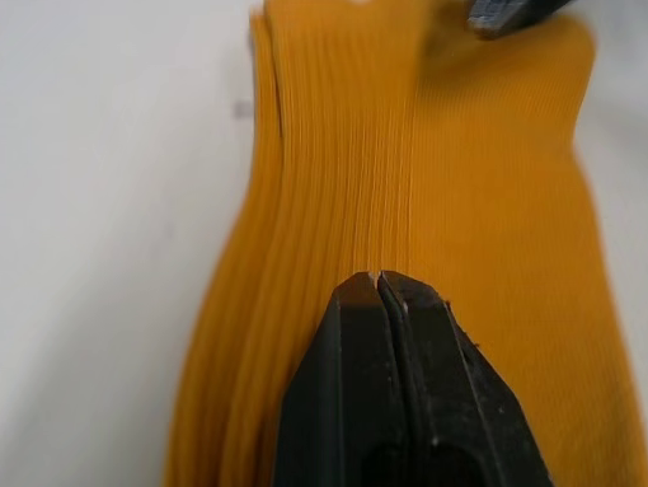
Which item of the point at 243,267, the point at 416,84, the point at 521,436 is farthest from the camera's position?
the point at 416,84

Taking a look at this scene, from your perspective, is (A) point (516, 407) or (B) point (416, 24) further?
(B) point (416, 24)

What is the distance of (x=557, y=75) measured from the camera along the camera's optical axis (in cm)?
15.1

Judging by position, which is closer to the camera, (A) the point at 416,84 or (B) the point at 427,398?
(B) the point at 427,398

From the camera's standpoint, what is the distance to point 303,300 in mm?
101

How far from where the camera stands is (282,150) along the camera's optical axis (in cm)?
13.1

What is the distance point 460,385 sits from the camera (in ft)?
0.210

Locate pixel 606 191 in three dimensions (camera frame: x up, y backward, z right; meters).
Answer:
(0.015, -0.144, 0.083)

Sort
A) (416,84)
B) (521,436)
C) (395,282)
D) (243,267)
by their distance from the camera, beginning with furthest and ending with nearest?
1. (416,84)
2. (243,267)
3. (395,282)
4. (521,436)

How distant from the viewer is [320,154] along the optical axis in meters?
0.127

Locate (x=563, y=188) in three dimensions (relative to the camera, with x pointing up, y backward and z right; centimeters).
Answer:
(1.5, -13.4, 6.5)

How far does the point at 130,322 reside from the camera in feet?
0.366

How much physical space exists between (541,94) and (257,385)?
0.117 meters

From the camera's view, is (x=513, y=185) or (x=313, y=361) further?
(x=513, y=185)

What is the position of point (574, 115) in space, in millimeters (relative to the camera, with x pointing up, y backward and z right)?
(40, -153, 78)

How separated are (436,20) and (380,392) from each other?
0.411 ft

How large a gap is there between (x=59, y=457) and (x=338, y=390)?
0.067m

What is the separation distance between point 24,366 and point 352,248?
7.5 centimetres

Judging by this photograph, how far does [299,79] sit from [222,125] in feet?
0.083

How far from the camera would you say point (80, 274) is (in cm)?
12.1

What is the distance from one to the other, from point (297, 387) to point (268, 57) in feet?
0.366

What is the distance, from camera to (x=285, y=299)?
0.332ft

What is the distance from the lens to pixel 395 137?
129mm
